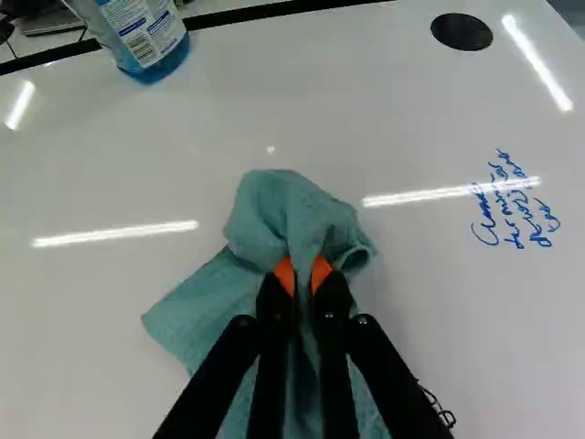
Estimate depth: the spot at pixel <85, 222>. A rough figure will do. About 9 inches.
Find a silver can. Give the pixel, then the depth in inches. Not found.
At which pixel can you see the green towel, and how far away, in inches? <279, 202>, 6 inches
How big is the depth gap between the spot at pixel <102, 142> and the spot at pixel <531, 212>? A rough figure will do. About 2 inches.
